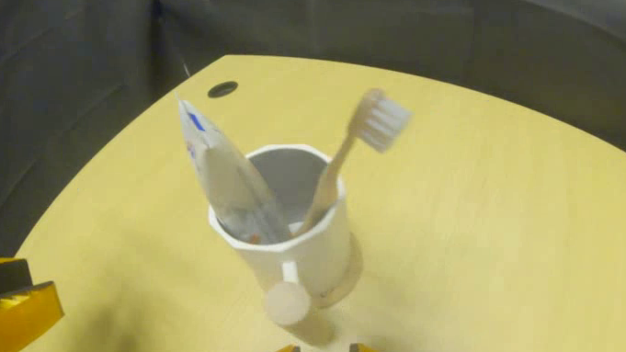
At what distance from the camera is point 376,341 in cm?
17.7

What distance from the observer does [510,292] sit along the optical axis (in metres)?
0.184

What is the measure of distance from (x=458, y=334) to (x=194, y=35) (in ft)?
2.816

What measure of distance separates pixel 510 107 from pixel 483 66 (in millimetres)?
88

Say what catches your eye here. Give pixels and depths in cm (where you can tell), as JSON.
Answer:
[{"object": "white cup", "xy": [305, 247], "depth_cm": 13.9}, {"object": "wooden desktop", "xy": [520, 229], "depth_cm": 22.5}, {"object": "toothpaste tube", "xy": [223, 178]}, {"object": "toothbrush", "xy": [371, 120], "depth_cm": 9.0}, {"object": "round coaster", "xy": [353, 273], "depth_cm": 21.5}]

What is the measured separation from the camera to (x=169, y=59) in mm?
731

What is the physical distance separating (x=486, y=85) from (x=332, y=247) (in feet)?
1.410

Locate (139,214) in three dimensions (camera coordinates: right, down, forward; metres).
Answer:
(-0.202, 0.043, 0.297)

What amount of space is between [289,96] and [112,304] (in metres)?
0.374

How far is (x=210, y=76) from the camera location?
1.699 ft

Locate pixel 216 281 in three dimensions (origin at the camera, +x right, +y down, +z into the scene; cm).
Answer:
(-8.4, 10.0, 22.8)

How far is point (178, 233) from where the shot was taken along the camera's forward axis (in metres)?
0.270

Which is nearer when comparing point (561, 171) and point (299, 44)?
point (561, 171)

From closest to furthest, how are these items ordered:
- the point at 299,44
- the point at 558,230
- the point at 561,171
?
the point at 558,230 → the point at 561,171 → the point at 299,44

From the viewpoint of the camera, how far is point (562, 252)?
197 mm

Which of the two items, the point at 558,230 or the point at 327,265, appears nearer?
the point at 327,265

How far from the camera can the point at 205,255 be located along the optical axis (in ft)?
0.815

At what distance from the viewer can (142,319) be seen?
20.8cm
